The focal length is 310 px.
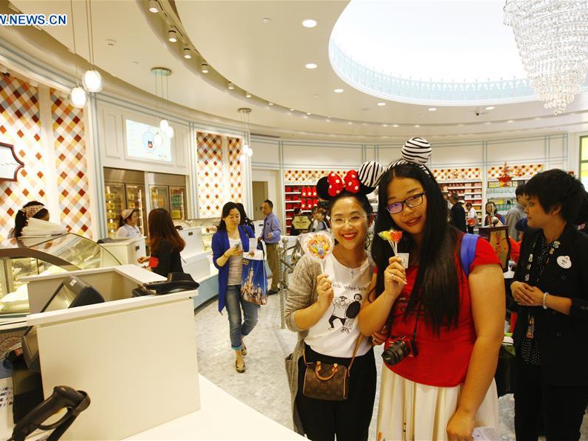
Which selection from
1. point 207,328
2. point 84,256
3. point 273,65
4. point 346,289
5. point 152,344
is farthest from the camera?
point 273,65

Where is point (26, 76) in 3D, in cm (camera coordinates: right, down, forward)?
(-398, -213, 450)

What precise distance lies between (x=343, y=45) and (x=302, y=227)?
452 cm

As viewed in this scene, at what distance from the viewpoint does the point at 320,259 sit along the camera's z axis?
1460 mm

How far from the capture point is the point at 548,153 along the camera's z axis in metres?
12.2

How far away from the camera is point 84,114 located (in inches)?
221

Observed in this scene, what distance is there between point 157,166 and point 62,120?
209 centimetres

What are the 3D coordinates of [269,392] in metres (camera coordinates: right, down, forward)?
(-0.23, 1.60, 2.88)

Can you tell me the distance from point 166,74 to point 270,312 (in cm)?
454

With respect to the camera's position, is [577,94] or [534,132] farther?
[534,132]

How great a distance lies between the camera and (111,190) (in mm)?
6150

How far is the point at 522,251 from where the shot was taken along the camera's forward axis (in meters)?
1.91

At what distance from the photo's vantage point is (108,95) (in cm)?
602

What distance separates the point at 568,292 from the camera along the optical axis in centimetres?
162

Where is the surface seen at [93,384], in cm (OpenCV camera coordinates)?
(-63, 51, 96)

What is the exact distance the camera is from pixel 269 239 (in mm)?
5778

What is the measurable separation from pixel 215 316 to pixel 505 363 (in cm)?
383

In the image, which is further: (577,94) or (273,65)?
(577,94)

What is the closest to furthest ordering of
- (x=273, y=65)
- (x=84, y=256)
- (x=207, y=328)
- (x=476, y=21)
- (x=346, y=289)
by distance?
(x=346, y=289) → (x=84, y=256) → (x=207, y=328) → (x=273, y=65) → (x=476, y=21)

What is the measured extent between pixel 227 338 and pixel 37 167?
169 inches

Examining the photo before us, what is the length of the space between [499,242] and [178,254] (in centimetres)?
330

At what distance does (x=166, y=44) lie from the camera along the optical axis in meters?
4.58

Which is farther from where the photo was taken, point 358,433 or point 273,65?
point 273,65
